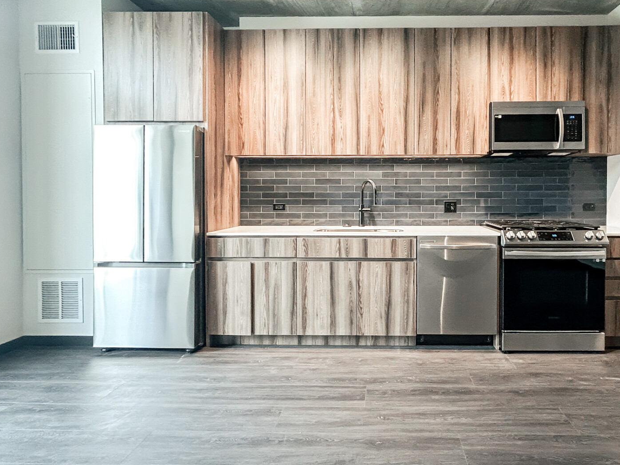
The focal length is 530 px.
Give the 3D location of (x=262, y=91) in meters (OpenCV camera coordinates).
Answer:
(-0.38, -1.16, 4.35)

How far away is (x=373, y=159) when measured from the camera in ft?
15.2

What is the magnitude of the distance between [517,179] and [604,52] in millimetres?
1217

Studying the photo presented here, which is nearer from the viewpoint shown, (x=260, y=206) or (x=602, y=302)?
(x=602, y=302)

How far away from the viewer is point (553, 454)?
225cm

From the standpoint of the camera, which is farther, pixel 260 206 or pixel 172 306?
pixel 260 206

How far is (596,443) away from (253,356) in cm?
235

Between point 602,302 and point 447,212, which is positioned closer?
point 602,302

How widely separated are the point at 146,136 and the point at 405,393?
254 centimetres

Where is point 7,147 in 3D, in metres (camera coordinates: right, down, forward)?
(-2.21, -0.62, 4.07)

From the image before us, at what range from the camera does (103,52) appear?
4086mm

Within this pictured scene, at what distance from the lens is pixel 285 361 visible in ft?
12.4

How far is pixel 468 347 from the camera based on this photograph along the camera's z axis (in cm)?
398

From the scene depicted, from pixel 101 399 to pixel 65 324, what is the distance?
4.45 ft

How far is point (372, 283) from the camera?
402cm

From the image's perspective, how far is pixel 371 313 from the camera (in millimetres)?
4024

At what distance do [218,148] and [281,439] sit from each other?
2.47 meters

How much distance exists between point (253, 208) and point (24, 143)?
183 cm

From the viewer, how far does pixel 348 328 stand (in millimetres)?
4041

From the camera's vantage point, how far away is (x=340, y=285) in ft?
13.2

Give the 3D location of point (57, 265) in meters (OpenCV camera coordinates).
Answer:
(-1.92, 0.25, 4.22)
